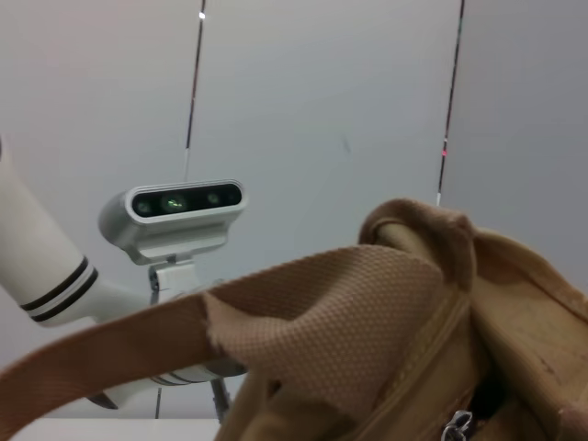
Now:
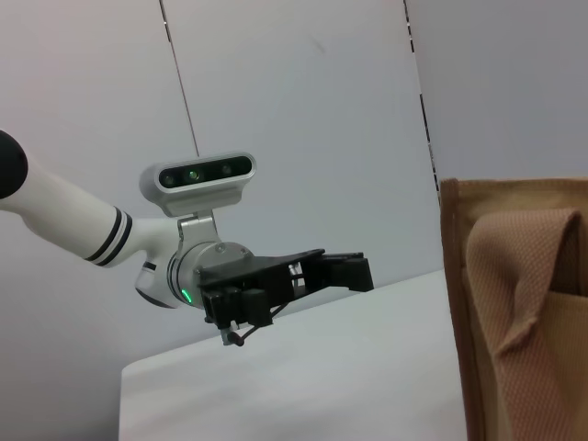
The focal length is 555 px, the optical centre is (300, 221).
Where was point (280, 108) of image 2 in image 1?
[285, 192]
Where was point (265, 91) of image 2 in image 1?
[275, 169]
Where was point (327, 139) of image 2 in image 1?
[324, 238]
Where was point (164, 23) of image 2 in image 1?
[194, 69]
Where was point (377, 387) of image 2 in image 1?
out of view
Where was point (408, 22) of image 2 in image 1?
[445, 148]
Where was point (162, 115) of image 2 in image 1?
[158, 159]
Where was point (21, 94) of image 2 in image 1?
[17, 91]
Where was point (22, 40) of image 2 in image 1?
[39, 38]
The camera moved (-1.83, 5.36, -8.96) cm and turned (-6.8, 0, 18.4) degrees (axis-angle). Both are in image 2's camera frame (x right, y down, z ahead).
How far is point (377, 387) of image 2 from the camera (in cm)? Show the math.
Same point in image 1: out of view, so can't triangulate
Estimated depth ≈ 62.0 cm
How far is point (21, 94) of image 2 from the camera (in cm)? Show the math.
Same point in image 1: (17, 91)
Lens distortion: small
Without the rotation = (17, 91) rotated by (6.8, 0, -18.4) degrees = (-28, 121)
Parallax in x = -28 − 21 = -49 px
Pixels from centre = -28 − 300 = -328 px
Depth = (focal length × move right − pixels from centre × move ahead) / parallax = (555 × (-1.83) − (-328) × (-8.96)) / (-49) = (-1015.65 − 2938.88) / (-49) = -3954.53 / (-49) = 80.7 cm
